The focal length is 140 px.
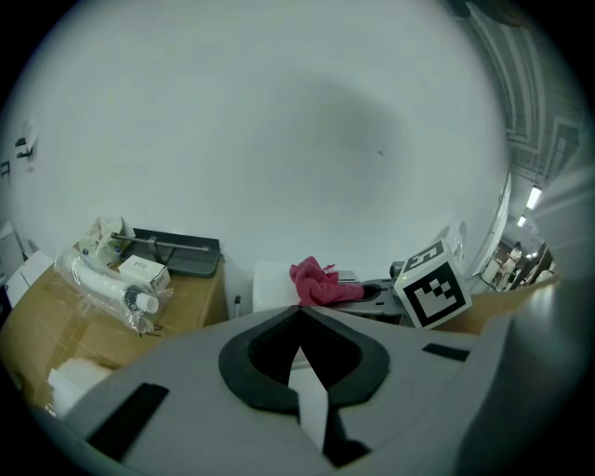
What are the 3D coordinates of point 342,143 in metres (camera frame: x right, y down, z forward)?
(0.111, -0.240, 0.310)

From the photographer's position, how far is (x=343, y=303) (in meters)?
0.193

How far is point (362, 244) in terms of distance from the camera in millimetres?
478

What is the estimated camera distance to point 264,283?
9.95 inches

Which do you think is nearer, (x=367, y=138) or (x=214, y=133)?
(x=214, y=133)

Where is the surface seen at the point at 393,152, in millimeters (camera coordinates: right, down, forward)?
(291, -261, 346)

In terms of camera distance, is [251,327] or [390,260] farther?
[390,260]

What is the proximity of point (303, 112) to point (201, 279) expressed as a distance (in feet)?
1.517

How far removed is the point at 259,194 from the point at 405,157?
1.559ft

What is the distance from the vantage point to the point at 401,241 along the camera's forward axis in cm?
52.9

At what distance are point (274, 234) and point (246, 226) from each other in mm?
80

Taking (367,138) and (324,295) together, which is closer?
(324,295)

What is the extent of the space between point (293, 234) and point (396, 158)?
0.406 m

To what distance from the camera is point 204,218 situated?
323 millimetres

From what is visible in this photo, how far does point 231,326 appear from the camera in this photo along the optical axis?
0.071 m

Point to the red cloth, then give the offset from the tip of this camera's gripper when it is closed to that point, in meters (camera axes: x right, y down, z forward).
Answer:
[318, 284], offset (0.020, 0.016, 0.089)

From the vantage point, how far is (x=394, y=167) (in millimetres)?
370

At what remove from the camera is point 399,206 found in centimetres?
44.3
